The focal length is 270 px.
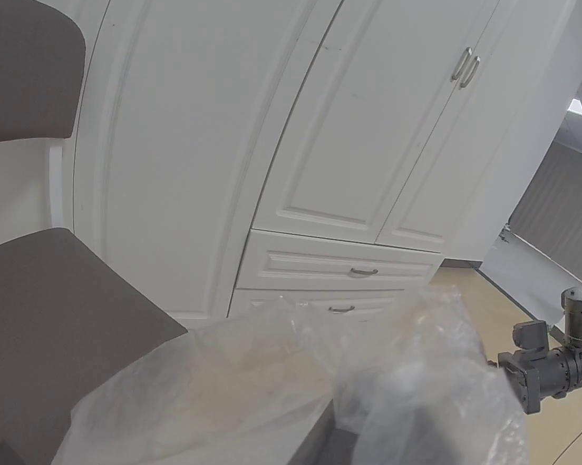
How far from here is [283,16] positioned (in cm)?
44.7

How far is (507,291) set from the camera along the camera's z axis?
199.8cm

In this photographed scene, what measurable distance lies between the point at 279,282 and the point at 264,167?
1.125ft

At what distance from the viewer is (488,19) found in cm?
49.9

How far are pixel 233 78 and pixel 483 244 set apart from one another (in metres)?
2.559

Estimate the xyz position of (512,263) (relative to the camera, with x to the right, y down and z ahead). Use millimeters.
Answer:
(3045, 460, 2966)

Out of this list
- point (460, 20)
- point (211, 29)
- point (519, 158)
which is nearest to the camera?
point (211, 29)

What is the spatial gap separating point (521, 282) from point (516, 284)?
20.2 centimetres

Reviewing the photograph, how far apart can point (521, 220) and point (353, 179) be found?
6.460 meters

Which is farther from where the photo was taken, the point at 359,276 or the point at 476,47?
the point at 359,276

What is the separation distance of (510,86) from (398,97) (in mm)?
472

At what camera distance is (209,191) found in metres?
0.606

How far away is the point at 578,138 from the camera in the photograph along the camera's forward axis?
332.4 cm

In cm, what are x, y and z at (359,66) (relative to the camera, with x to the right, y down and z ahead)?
(13.2, -36.9, 53.2)

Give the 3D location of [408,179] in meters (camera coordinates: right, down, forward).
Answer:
(0.341, -0.159, 0.746)

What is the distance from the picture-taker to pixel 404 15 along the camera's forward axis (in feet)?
1.570

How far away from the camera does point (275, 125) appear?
567mm

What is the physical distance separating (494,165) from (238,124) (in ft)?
2.925

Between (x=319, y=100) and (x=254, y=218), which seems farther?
(x=254, y=218)

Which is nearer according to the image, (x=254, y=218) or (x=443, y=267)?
(x=254, y=218)

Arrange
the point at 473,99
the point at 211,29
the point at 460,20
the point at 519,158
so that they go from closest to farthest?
the point at 211,29 < the point at 460,20 < the point at 473,99 < the point at 519,158

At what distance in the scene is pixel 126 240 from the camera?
0.609 meters

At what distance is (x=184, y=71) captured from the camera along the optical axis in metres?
0.465
